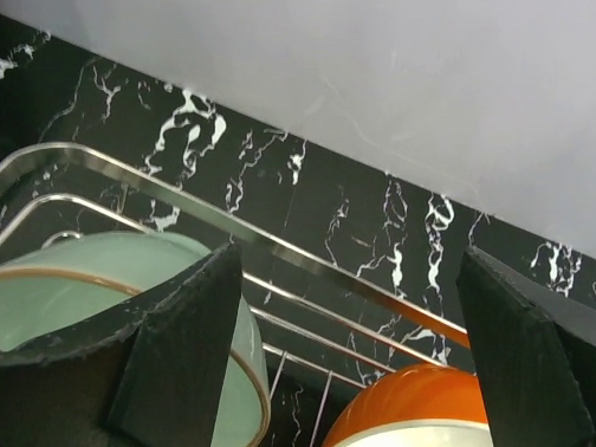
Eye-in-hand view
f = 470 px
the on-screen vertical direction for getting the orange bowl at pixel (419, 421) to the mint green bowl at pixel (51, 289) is up
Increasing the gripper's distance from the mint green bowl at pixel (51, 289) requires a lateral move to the right.
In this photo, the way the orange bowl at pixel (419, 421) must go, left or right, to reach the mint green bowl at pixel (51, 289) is left.
